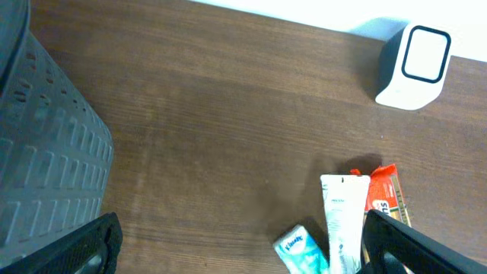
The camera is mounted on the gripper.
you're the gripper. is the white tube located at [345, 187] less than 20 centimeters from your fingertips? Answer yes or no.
no
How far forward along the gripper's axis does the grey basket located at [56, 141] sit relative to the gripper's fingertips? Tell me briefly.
Around 11.4 centimeters to go.
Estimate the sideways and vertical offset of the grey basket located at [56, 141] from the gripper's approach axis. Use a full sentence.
The gripper should go 15.9 centimeters to the left and 2.2 centimeters down.
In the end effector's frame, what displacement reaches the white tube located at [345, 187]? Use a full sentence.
The gripper should go 15.7 centimeters to the right, 16.4 centimeters down and 23.8 centimeters forward.
